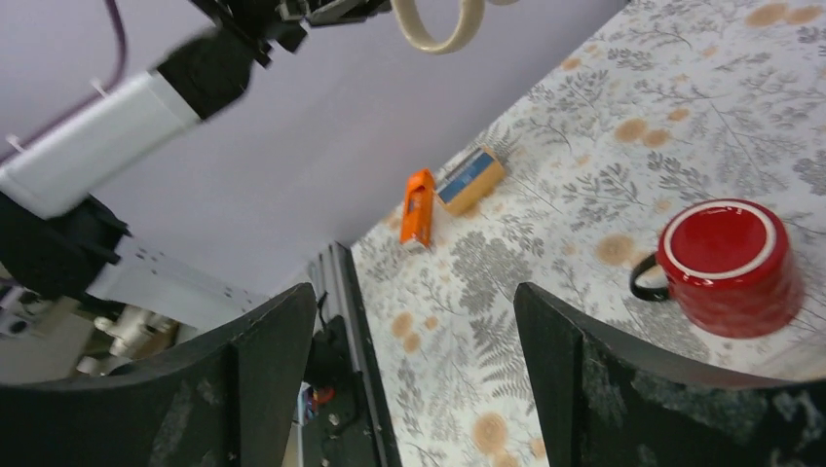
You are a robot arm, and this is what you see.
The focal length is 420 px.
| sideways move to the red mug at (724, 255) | 0.225 metres right. |
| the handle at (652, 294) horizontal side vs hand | Right. |
